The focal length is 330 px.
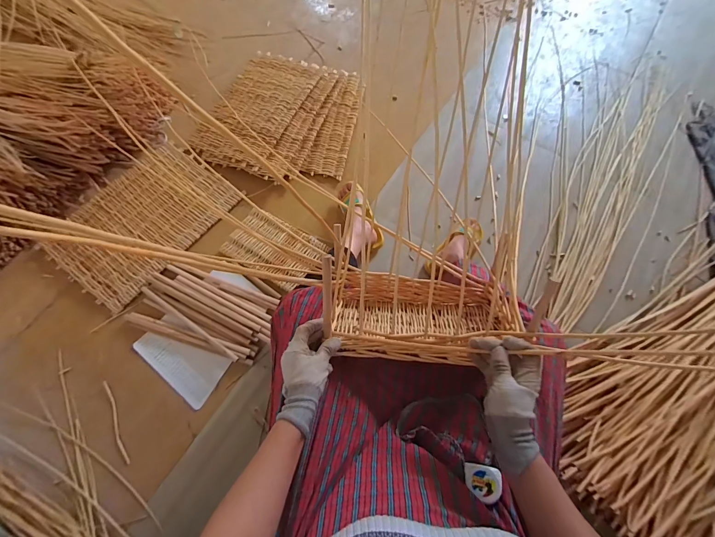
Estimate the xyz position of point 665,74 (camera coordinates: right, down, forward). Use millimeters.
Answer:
(1281, -803, 1389)

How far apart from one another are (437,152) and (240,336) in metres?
0.927

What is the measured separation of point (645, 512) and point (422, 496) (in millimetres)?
654

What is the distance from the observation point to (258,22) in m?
1.469

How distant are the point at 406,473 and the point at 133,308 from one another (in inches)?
34.76

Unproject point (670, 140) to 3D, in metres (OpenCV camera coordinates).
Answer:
(1.167, -0.476, 1.249)

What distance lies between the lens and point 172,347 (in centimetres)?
92.7

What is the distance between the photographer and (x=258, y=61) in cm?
131.3

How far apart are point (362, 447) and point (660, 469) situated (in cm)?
75.1

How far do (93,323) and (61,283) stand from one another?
18.4cm

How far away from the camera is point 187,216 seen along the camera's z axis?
1080 millimetres

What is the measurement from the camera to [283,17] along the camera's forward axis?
4.778ft

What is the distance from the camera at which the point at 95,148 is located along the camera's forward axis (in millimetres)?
1046

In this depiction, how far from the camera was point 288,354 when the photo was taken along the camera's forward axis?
21.42 inches

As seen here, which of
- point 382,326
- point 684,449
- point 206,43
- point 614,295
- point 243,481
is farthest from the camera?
point 206,43

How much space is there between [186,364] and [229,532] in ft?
2.039

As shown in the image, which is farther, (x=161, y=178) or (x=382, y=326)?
(x=161, y=178)

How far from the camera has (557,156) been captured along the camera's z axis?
1232mm

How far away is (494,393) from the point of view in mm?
467

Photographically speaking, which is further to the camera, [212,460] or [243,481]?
[212,460]

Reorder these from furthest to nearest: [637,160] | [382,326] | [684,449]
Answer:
[637,160], [684,449], [382,326]

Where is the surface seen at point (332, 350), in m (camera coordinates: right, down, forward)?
(-0.043, 0.144, 0.589)

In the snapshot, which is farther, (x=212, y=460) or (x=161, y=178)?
(x=161, y=178)
